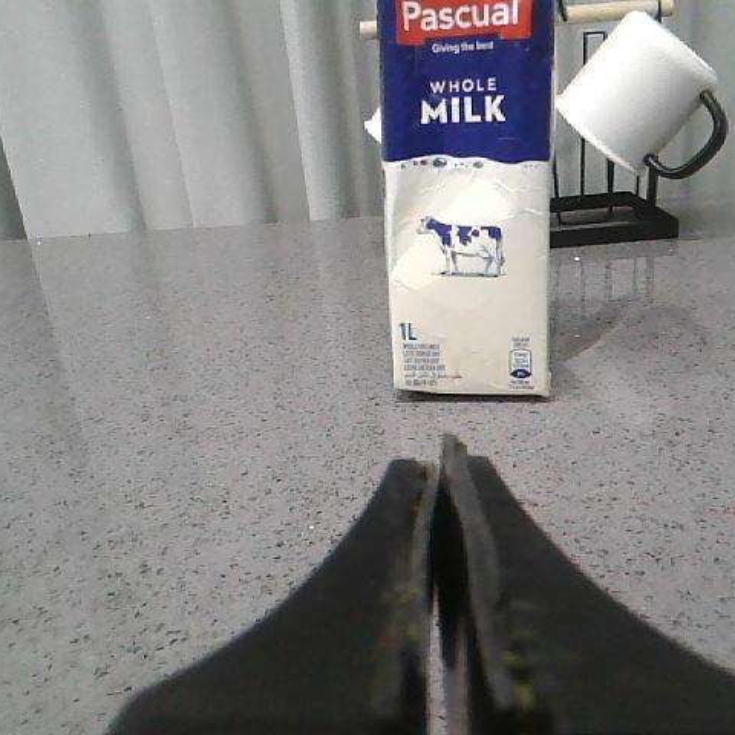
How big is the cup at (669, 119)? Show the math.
Physical span ≈ 11.5 cm
Edges: (591, 56), (714, 155)
Span in pixels = √((714 − 591)² + (155 − 56)²) = 158 px
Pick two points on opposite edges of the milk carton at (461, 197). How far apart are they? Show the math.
Physical span ≈ 7.0 cm
Edges: (386, 197), (548, 197)
Span in pixels = 548 − 386 = 162 px
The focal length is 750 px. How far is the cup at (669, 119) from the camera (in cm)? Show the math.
Distance from the camera = focal length × physical span ÷ span in pixels = 750 × 11.5 ÷ 158 = 54.6 cm
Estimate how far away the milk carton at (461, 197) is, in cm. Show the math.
Distance from the camera = focal length × physical span ÷ span in pixels = 750 × 7.0 ÷ 162 = 32.4 cm
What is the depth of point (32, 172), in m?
0.745
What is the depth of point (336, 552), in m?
0.084
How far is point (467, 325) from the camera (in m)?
0.342
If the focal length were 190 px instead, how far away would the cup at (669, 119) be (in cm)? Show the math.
Distance from the camera = focal length × physical span ÷ span in pixels = 190 × 11.5 ÷ 158 = 13.8 cm
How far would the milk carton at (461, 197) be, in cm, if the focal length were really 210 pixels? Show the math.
Distance from the camera = focal length × physical span ÷ span in pixels = 210 × 7.0 ÷ 162 = 9.1 cm
